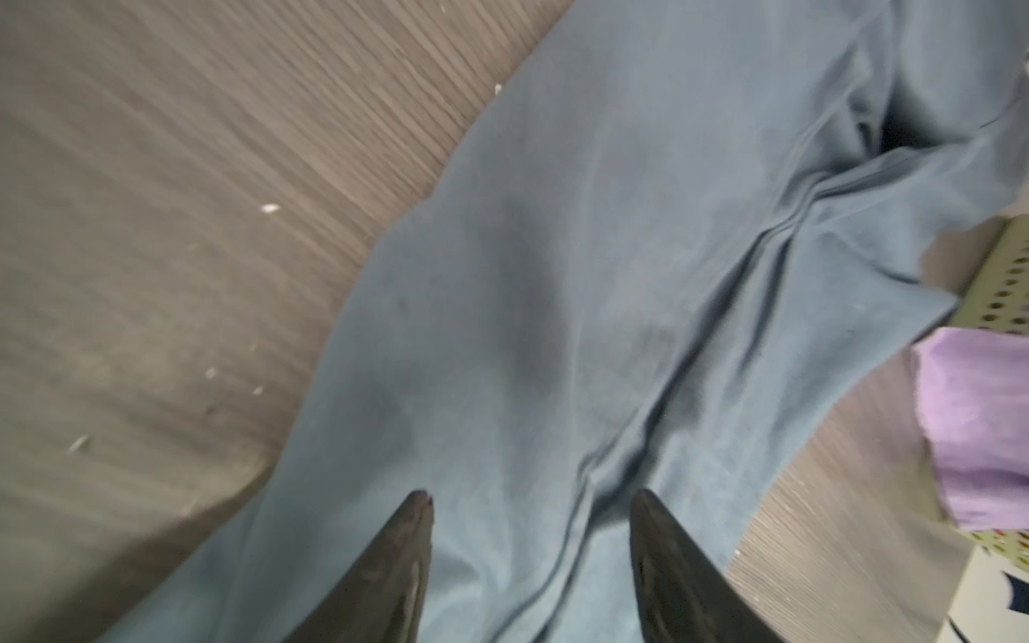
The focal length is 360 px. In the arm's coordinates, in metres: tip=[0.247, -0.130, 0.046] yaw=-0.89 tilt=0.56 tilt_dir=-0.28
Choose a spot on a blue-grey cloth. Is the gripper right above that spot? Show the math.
Blue-grey cloth: at (612, 322)
Spot straight below the gripper: (473, 448)
Offset right in the image ≈ 0.059 m
Offset up in the image ≈ 0.037 m
Image right, in the arm's axes = (cos(yaw), sin(yaw)) = (cos(-0.89), sin(-0.89)) = (0.629, -0.777)
Image up, in the arm's axes = (-sin(yaw), cos(yaw)) = (0.777, 0.629)
Move = offset right × image right + offset up × image up = 0.059 × (0.629, -0.777) + 0.037 × (0.777, 0.629) = (0.066, -0.023) m
Goal = tip + move = (0.247, -0.130) + (0.066, -0.023) = (0.313, -0.153) m
Distance to move = √(0.066² + (-0.023)²) = 0.070 m
Lined up (within 0.02 m)? 0.070 ≥ 0.02, so no
